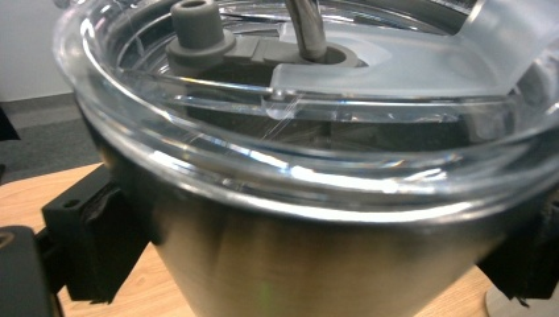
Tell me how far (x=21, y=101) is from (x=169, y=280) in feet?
5.74

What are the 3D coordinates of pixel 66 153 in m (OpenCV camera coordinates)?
(-0.950, -0.022, 1.266)

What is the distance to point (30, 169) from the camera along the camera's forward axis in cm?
118.9

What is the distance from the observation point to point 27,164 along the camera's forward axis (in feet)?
3.96

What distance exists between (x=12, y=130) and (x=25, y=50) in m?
0.57

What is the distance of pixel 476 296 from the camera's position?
0.31m

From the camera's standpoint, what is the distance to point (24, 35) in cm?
129.9

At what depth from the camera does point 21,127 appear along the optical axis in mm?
1374

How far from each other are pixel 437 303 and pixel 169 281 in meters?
0.28

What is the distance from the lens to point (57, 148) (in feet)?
4.23

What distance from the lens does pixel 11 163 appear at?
47.49 inches

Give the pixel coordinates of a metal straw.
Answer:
(306, 25)

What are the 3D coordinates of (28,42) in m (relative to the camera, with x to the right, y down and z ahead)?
(-1.167, -0.538, 1.321)

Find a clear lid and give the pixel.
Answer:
(290, 99)

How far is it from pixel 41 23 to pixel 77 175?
1359 mm

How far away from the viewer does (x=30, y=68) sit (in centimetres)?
139.1
